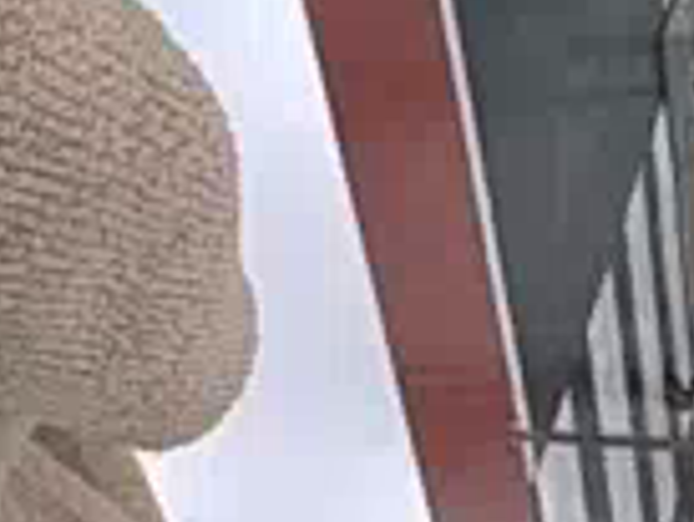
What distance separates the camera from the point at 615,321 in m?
5.040

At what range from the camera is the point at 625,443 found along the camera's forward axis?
134.77 inches

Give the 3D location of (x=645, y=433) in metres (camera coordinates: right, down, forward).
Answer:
(1.533, 0.883, 5.636)

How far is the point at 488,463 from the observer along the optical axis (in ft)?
11.286

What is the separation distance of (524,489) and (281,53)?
3.463m

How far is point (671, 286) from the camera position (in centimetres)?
643.0

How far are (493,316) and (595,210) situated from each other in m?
1.483

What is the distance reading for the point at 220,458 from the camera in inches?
18.18

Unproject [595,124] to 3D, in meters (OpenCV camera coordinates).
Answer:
(1.085, -0.599, 4.792)

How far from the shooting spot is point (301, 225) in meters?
0.519

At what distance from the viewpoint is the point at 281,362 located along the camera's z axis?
50.6 centimetres

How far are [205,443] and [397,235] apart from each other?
232.1cm

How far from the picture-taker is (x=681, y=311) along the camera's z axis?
22.207ft

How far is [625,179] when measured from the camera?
5.375 metres

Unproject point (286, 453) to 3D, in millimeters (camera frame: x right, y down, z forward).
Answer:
(-28, 89, 510)

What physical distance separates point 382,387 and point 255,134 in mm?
179
